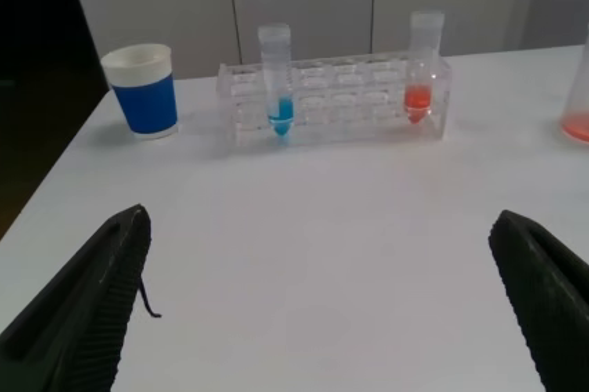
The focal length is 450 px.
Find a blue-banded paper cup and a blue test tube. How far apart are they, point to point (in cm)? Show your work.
Blue-banded paper cup: pixel (137, 66), depth ≈ 47.5 cm
Blue test tube: pixel (273, 32), depth ≈ 43.5 cm
Difference across the image ≈ 14.6 cm
Depth difference = 47.5 - 43.5 = 4.0 cm
Straight-line distance = √(difference across the image² + depth difference²) = √(14.6² + 4.0²) = 15.1 cm
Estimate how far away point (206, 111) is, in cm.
58.6
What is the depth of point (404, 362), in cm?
28.1
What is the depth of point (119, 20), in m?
1.218
